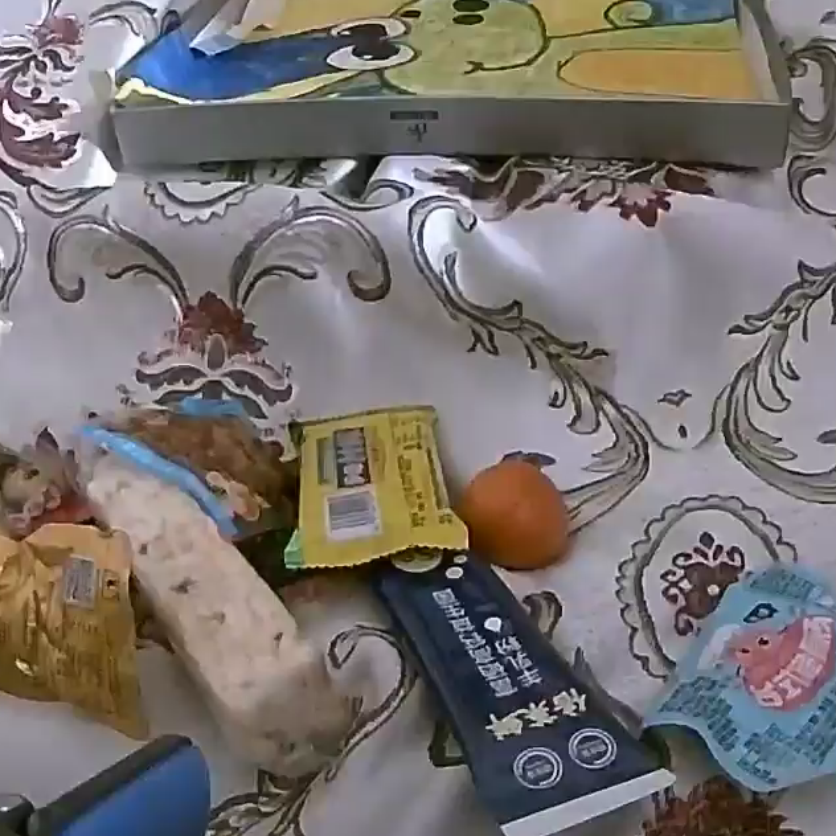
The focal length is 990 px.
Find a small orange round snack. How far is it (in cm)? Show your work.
Pixel: (513, 511)
Endpoints: (488, 467), (542, 567)
Apparent size = sqrt((542 - 488)**2 + (567 - 467)**2) = 114 px
True size ~ 3.9 cm
Distance = focal length * true size / apparent size = 990 * 3.9 / 114 = 33.9 cm
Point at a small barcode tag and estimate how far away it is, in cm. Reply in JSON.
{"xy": [352, 511], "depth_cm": 31.7}
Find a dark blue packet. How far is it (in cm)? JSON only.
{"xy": [550, 762], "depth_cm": 24.2}
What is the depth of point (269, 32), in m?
0.595
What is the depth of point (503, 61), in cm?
55.0
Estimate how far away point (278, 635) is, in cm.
25.4
